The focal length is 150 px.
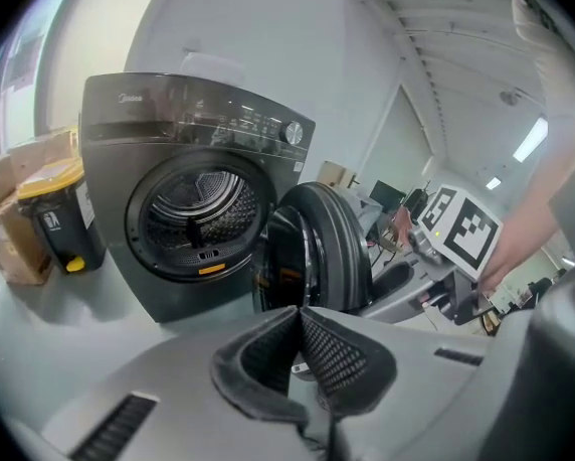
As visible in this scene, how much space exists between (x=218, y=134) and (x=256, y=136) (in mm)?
95

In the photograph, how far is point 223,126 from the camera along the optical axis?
28.6 centimetres

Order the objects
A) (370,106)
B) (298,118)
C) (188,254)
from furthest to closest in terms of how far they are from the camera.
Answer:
(370,106), (188,254), (298,118)

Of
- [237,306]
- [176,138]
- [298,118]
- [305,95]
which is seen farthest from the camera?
[305,95]

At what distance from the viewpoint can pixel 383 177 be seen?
8.651ft

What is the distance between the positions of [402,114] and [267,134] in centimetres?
305.9

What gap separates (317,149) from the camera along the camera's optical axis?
4.547 feet

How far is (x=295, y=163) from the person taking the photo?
18.82 inches

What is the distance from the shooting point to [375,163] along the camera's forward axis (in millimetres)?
2231

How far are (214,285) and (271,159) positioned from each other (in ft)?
1.740

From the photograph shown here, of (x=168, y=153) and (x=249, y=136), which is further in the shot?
(x=249, y=136)

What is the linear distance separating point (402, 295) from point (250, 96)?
44.7cm

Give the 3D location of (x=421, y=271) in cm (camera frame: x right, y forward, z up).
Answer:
(14.0, 12.3, -4.3)

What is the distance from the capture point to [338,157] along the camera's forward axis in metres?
1.578

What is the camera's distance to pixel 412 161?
298.2cm

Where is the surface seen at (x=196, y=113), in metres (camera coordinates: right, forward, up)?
(-0.185, 0.239, 0.234)

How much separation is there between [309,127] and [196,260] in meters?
0.587

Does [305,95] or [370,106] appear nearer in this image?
[305,95]

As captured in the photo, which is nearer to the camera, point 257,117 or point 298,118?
point 257,117

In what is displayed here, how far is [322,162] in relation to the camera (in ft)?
4.966

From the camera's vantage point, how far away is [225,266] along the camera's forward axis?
22.61 inches

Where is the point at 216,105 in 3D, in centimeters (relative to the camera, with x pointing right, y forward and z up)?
(-15.0, 25.1, 25.8)

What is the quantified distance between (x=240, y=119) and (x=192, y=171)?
0.163 m
